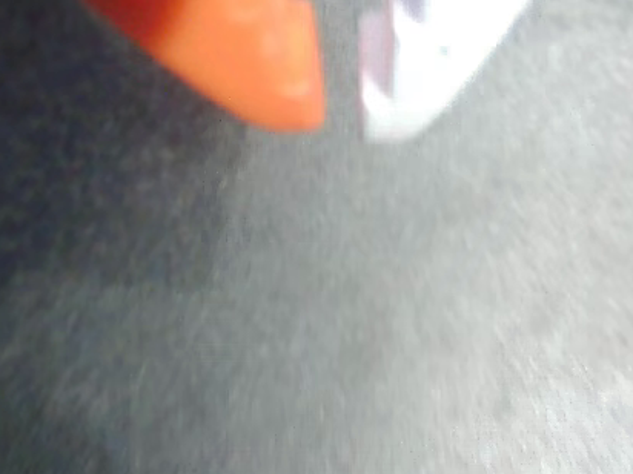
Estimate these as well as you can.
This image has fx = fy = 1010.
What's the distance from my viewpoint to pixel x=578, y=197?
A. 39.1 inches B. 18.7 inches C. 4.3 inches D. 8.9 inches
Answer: C
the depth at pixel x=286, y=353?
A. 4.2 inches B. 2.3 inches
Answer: A
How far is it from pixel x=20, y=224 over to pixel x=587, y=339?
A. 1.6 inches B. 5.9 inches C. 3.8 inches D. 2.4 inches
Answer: D
